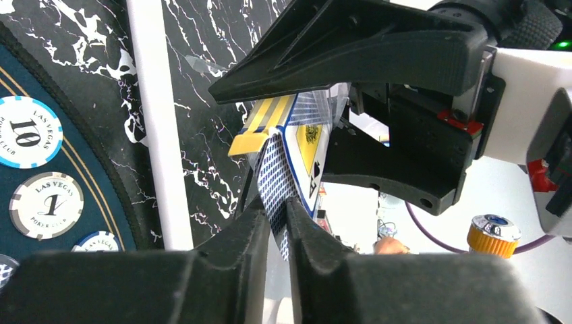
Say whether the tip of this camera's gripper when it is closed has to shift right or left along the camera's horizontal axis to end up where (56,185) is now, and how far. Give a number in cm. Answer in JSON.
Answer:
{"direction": "left", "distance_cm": 13.5}

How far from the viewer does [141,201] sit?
9.92 inches

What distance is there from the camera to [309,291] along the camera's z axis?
5.0 cm

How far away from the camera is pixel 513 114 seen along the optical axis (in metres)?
0.123

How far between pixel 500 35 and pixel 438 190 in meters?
0.083

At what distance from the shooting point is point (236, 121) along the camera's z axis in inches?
16.49

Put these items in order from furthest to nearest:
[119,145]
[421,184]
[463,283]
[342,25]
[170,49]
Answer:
[170,49], [119,145], [421,184], [342,25], [463,283]

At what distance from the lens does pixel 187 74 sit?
1.011 ft

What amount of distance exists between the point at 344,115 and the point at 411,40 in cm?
11.2

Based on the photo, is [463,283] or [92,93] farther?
[92,93]

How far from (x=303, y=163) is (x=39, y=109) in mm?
156

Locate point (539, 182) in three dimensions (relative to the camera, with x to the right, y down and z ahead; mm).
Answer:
(110, 8, 123)

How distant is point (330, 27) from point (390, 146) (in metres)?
0.085

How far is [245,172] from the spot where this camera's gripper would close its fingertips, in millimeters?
303

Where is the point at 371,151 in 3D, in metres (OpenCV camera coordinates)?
(0.059, -0.009, 0.190)

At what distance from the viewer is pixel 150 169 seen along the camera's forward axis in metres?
0.261

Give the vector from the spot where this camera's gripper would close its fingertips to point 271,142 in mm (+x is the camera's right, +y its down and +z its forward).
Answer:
(-1, -27, -27)

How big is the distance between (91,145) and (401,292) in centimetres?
22.5

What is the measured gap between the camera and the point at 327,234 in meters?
0.091

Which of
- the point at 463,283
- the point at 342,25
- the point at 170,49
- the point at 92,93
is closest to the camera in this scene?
the point at 463,283

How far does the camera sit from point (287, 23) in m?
0.154

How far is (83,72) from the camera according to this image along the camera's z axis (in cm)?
19.9

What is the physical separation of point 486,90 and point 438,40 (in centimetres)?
4.4

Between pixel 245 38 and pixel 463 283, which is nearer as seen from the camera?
pixel 463 283

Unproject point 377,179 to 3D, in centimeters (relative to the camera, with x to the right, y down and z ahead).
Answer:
(6.0, 0.9, 18.0)

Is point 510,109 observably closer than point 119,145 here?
Yes

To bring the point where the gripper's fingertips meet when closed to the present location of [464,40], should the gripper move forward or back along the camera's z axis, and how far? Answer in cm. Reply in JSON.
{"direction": "back", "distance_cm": 5.6}
